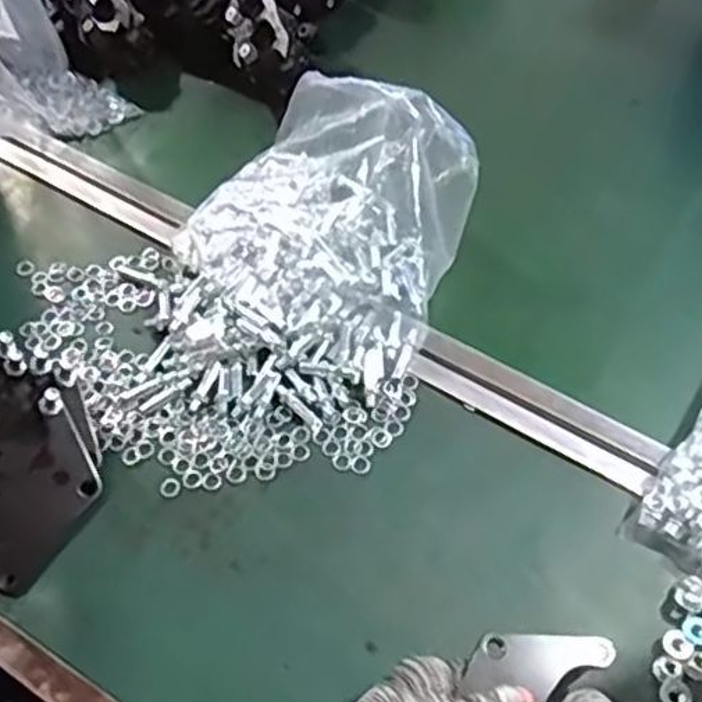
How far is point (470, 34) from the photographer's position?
0.80m

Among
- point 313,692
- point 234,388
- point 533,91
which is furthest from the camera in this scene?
point 533,91

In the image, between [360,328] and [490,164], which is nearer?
[360,328]

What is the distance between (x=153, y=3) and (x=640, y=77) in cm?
43.3

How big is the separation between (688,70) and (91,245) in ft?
1.79

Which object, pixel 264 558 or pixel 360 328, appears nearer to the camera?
pixel 264 558

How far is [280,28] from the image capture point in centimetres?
70.1

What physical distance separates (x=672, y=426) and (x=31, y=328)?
0.44 meters

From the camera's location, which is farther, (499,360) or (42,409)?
(499,360)

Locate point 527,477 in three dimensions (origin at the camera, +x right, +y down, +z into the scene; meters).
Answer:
(0.112, 0.081, 0.519)

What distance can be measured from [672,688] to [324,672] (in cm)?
19.2

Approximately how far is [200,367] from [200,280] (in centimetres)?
7.1

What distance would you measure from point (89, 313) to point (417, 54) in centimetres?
38.4

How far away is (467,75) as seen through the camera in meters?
0.74

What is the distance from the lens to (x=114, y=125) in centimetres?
71.6

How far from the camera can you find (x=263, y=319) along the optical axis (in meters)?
0.57

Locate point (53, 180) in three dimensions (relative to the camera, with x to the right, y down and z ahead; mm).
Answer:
(-232, -133, 658)

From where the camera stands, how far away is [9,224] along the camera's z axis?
65.0cm

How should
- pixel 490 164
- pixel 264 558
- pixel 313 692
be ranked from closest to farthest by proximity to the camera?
pixel 313 692 < pixel 264 558 < pixel 490 164

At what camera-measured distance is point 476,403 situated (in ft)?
1.80

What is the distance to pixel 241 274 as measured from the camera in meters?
0.59

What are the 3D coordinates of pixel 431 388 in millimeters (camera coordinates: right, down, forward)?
(55, 25, 555)

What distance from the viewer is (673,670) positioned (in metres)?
0.45
